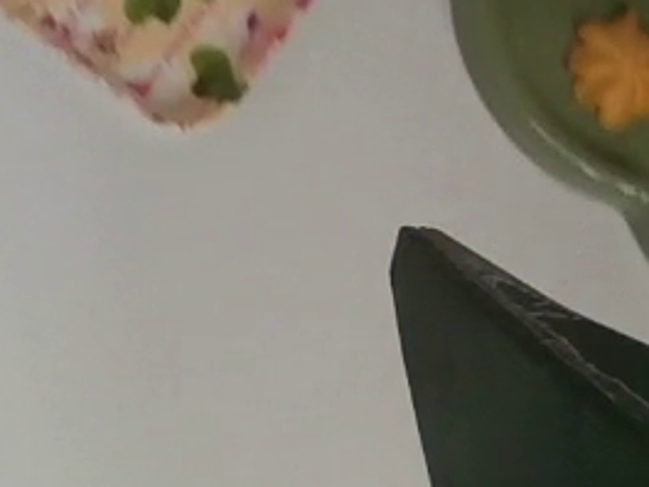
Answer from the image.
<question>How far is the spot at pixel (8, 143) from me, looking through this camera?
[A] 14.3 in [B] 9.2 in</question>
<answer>A</answer>
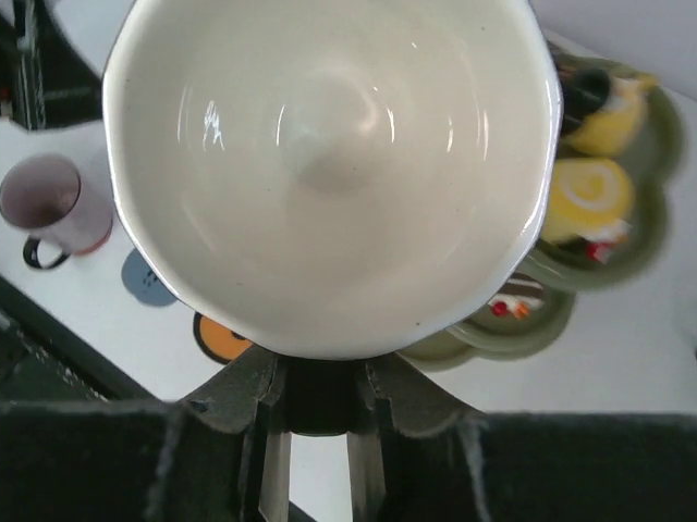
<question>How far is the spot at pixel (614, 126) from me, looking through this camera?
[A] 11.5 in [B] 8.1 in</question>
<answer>A</answer>
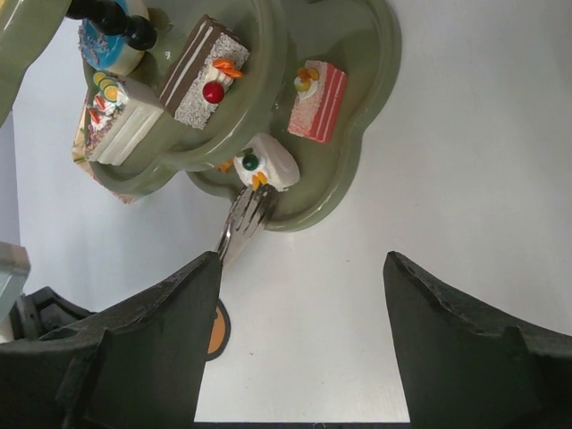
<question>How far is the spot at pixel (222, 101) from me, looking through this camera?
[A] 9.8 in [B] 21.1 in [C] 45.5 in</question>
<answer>A</answer>
